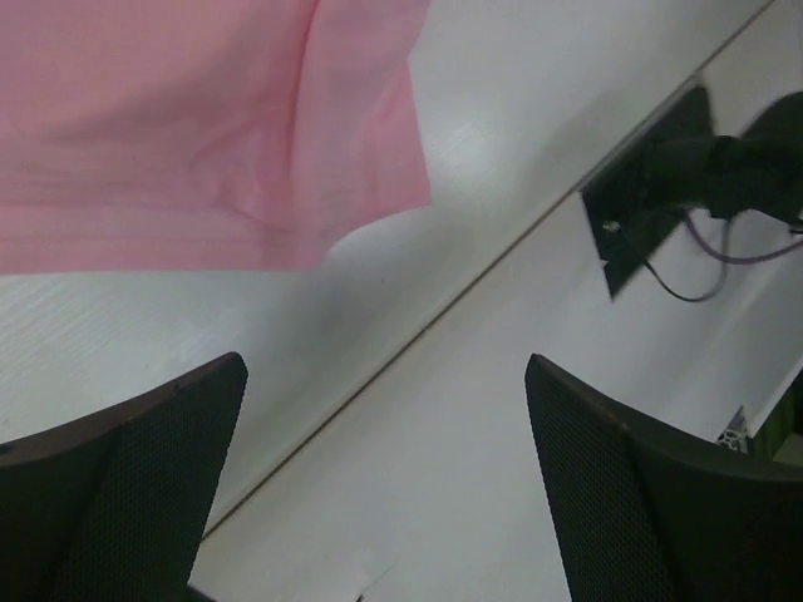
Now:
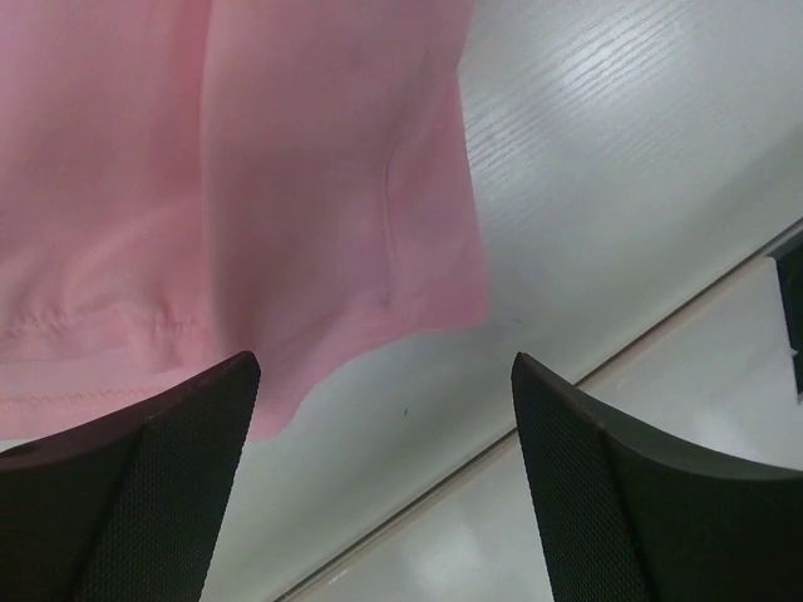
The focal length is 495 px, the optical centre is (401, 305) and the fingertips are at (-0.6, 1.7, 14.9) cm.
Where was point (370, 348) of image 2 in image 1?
[365, 222]
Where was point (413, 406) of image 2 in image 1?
[388, 276]
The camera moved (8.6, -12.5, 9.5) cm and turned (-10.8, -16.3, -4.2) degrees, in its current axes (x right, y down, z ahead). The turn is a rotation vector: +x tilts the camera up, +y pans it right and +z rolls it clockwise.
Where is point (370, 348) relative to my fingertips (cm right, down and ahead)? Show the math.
In image 1: (365, 222)
Lens distortion: small
With the camera's turn undone = (365, 222) rotated by (10.8, 16.3, 4.2) degrees = (520, 121)
Shift in y = 121 - 348 = -227 px
Pixels from centre = 121 - 305 = -184 px
Depth = (focal length × move down - pixels from centre × move ahead) / shift = (495 × (-12.5) - (-184) × 9.5) / (-227) = (-6187.5 - (-1748)) / (-227) = -4439.5 / (-227) = 19.6 cm
Right of the camera = (x - centre x) × depth / focal length = (370 - 401) × 19.6 / 495 = -1.2 cm
Down from the camera = (y - centre y) × depth / focal length = (348 - 305) × 19.6 / 495 = 1.7 cm
Offset = (right, down, depth) - fingertips = (-1.2, 1.7, 19.6) - (-0.6, 1.7, 14.9) = (-0.6, 0.0, 4.7) cm
Between the fingers? no
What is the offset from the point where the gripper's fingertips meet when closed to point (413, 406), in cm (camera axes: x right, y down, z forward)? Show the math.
In image 1: (388, 276)
Lens distortion: small
With the camera's turn undone = (388, 276) rotated by (10.8, 16.3, 4.2) degrees = (540, 181)
Shift in y = 181 - 406 = -225 px
Pixels from centre = 181 - 305 = -124 px
Depth = (focal length × move down - pixels from centre × move ahead) / shift = (495 × (-12.5) - (-124) × 9.5) / (-225) = (-6187.5 - (-1178)) / (-225) = -5009.5 / (-225) = 22.3 cm
Right of the camera = (x - centre x) × depth / focal length = (413 - 401) × 22.3 / 495 = 0.5 cm
Down from the camera = (y - centre y) × depth / focal length = (406 - 305) × 22.3 / 495 = 4.6 cm
Offset = (right, down, depth) - fingertips = (0.5, 4.6, 22.3) - (-0.6, 1.7, 14.9) = (1.1, 2.9, 7.4) cm
Between the fingers? no
